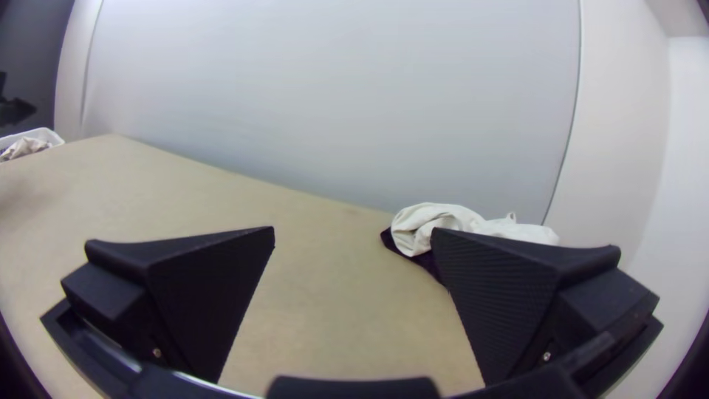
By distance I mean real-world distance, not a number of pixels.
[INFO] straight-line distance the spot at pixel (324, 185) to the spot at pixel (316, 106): 0.19 metres
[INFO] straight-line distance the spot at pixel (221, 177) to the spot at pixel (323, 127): 0.27 metres
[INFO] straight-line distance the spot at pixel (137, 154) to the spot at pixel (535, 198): 1.13 metres
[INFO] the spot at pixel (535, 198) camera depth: 0.61 metres
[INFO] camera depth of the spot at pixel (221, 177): 0.52 metres
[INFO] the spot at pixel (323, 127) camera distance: 0.58 metres
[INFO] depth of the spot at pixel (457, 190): 0.61 metres
